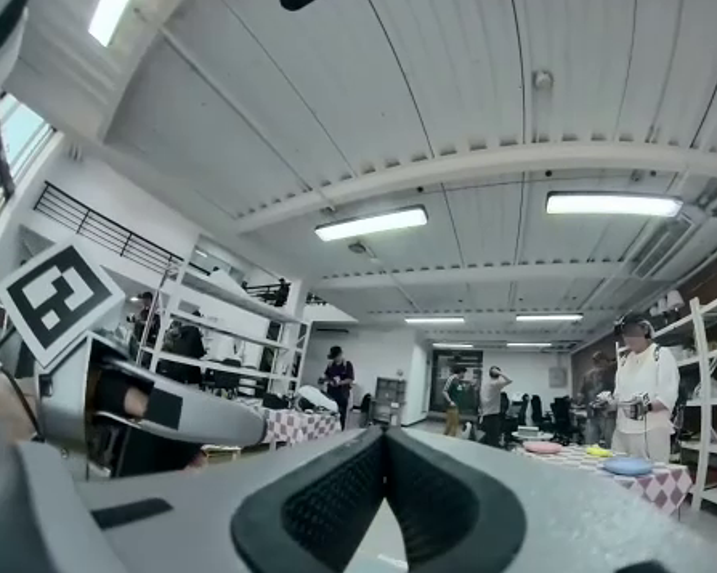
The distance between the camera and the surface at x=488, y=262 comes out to 3.02 metres.
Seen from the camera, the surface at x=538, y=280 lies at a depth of 3.04 metres.
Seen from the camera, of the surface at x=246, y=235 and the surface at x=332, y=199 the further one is the surface at x=246, y=235.
